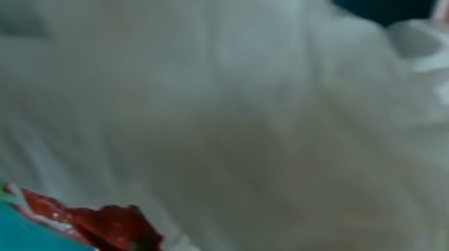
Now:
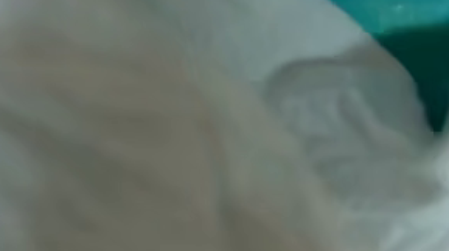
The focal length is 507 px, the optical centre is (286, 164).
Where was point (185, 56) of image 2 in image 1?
out of view
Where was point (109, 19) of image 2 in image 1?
out of view
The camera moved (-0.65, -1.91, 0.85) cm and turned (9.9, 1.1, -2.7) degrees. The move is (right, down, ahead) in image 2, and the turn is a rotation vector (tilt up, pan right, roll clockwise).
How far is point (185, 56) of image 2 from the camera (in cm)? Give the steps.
Same point in image 1: out of view, so can't triangulate
Estimated depth ~ 9.4 cm
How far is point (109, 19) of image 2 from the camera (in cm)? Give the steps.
Same point in image 1: out of view, so can't triangulate
Estimated depth ~ 9.0 cm
